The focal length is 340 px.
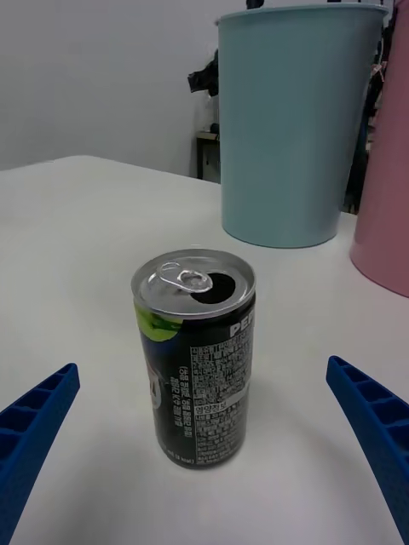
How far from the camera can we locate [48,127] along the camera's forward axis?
1.258m

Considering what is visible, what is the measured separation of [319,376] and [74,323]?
0.196 metres

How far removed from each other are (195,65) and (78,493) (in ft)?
6.344

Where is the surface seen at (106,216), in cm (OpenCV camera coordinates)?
(-13.6, -8.4, 48.2)

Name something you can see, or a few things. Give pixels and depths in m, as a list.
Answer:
- bins (299, 129): 0.315 m

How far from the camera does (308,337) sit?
257 millimetres

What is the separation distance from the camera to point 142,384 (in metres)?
0.223

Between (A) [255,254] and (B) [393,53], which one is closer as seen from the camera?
(B) [393,53]

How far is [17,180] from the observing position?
659 mm

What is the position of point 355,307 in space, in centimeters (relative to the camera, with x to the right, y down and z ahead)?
(13.3, 2.8, 28.6)

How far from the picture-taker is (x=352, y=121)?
12.81 inches

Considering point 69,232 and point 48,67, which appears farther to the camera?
point 48,67

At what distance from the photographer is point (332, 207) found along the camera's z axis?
1.222ft

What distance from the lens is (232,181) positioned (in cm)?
37.9

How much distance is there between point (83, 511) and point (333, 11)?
378mm

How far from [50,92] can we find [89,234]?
1.091m

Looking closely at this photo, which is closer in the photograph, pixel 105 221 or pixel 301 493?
pixel 301 493

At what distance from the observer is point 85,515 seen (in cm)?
15.7
